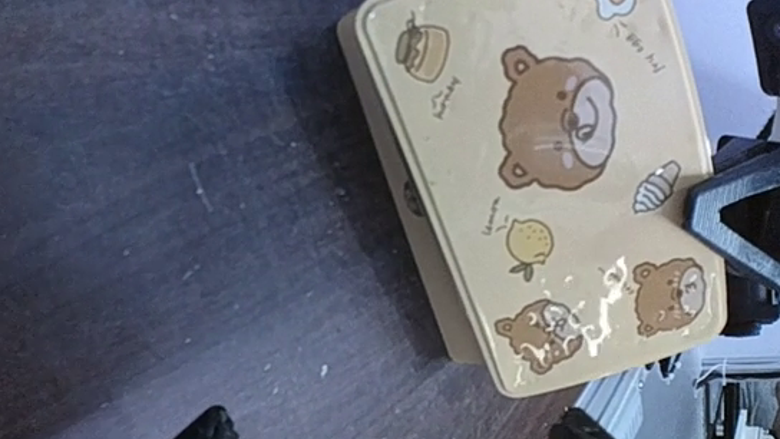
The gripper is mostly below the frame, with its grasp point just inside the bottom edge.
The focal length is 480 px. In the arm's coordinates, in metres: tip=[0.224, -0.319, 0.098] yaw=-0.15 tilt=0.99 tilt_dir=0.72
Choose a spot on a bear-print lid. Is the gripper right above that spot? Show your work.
Bear-print lid: pixel (529, 68)
Where the gripper would land: (220, 383)
Error right in the picture ~ 0.061 m
Error up in the picture ~ 0.109 m
Picture right, in the arm's axes = (cos(yaw), sin(yaw)) = (cos(-0.15), sin(-0.15)) = (0.989, -0.149)
Picture up, in the arm's axes = (-sin(yaw), cos(yaw)) = (0.149, 0.989)
Move = error right * picture right + error up * picture up = 0.061 * (0.989, -0.149) + 0.109 * (0.149, 0.989) = (0.077, 0.099) m
Goal = tip + move = (0.224, -0.319) + (0.077, 0.099) = (0.301, -0.220) m
Distance to move = sqrt(0.077**2 + 0.099**2) = 0.125 m
Lined up (within 0.02 m)? 0.125 >= 0.02, so no
